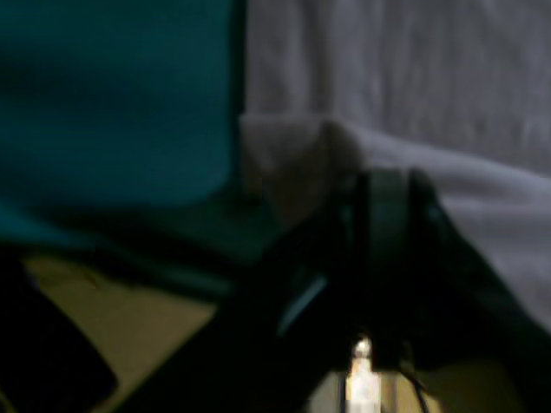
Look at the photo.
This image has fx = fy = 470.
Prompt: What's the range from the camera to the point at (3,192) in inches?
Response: 6.7 inches.

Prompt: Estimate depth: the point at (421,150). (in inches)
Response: The point at (421,150) sits about 6.6 inches away.

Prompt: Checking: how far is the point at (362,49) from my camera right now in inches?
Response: I'd say 6.7 inches.

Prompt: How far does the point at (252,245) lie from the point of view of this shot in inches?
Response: It's 6.6 inches away.

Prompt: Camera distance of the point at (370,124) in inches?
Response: Its depth is about 6.6 inches.

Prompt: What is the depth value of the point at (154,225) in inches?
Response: Approximately 6.7 inches.

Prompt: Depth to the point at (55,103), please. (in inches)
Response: Maybe 6.8 inches.

